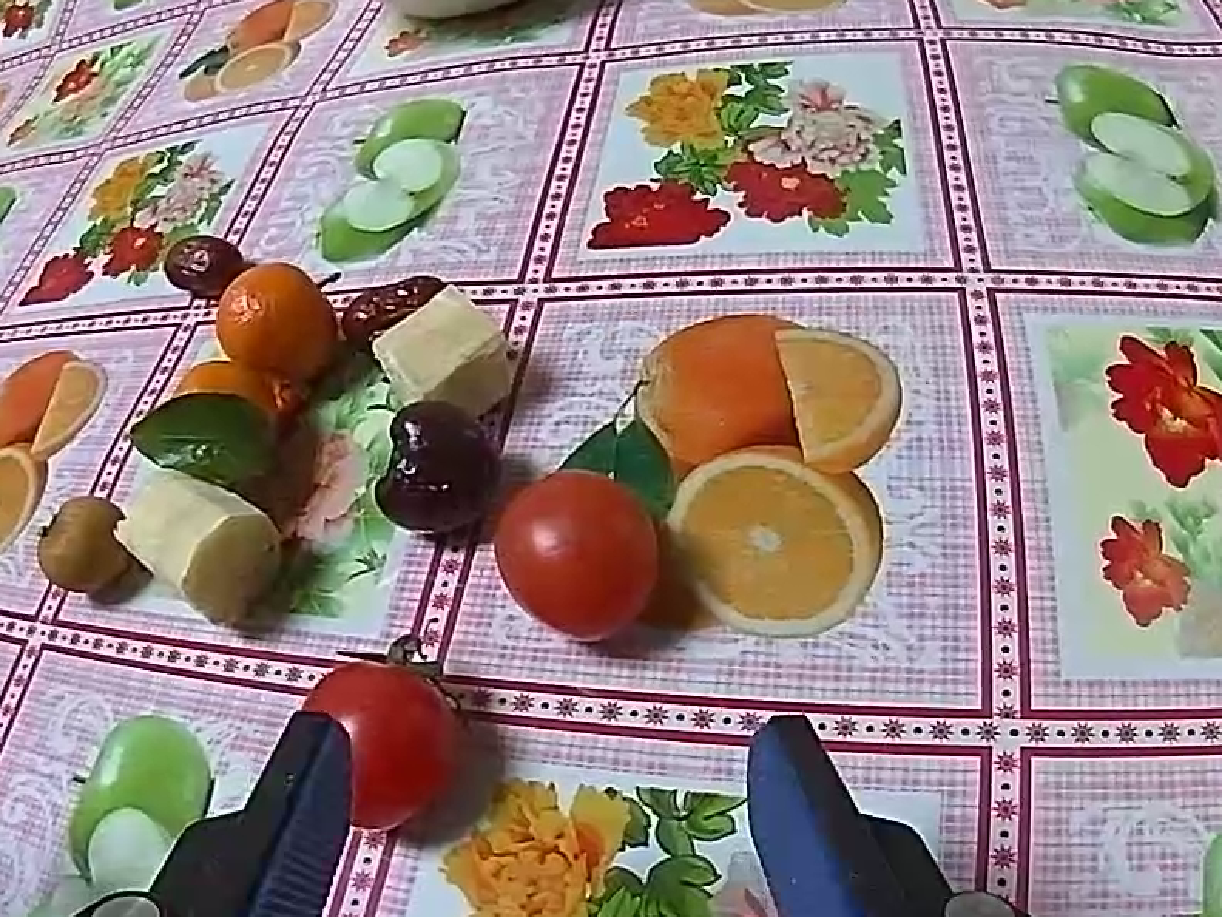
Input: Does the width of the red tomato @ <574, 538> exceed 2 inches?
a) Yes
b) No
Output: b
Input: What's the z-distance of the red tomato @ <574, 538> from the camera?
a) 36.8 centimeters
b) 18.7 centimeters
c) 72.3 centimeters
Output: b
